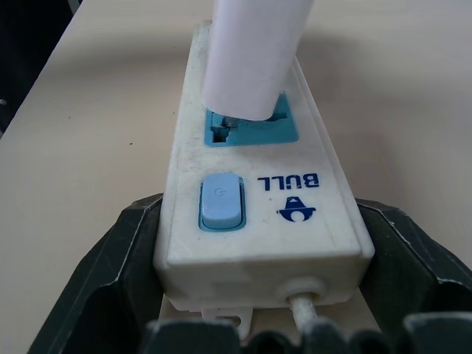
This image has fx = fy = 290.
estimated 3D distance, the blue switch at (222, 210) to the small white plastic charger block at (304, 243): 22 millimetres
depth to the blue switch at (222, 210): 74 millimetres
the blue switch at (222, 210) est. width: 11 millimetres
